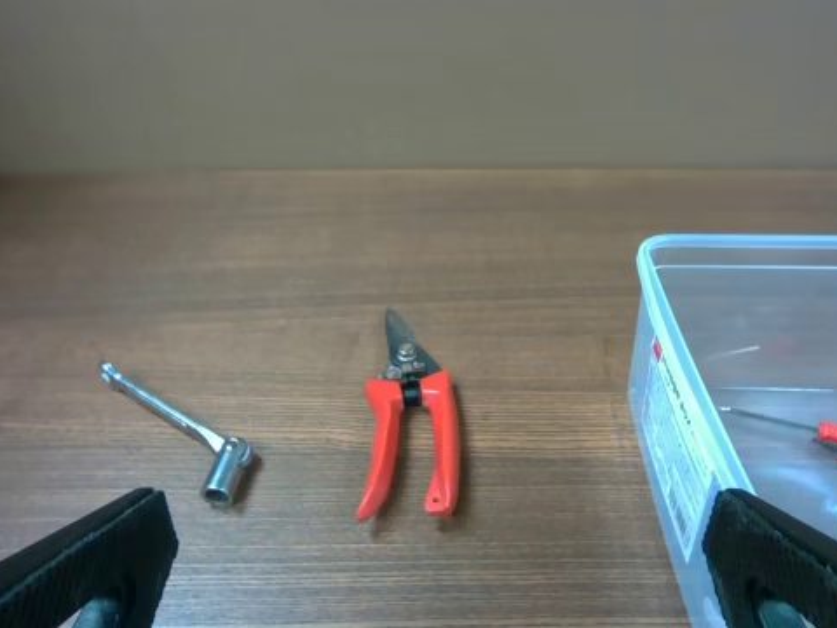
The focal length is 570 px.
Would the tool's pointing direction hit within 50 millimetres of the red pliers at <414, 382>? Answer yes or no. no
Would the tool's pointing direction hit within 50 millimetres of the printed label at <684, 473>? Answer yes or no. no
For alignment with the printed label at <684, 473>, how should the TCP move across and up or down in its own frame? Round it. right: 9 centimetres, then down: 7 centimetres
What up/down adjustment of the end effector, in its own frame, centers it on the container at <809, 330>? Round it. down: 7 centimetres
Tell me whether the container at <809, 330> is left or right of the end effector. right
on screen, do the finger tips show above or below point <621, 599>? above
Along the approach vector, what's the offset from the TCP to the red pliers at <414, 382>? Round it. 22 centimetres
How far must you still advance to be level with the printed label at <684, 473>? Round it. 9 centimetres
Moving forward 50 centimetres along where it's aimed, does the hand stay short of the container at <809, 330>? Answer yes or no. no
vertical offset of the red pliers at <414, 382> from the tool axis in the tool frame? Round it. down: 11 centimetres
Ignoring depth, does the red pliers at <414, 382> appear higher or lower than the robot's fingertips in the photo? higher
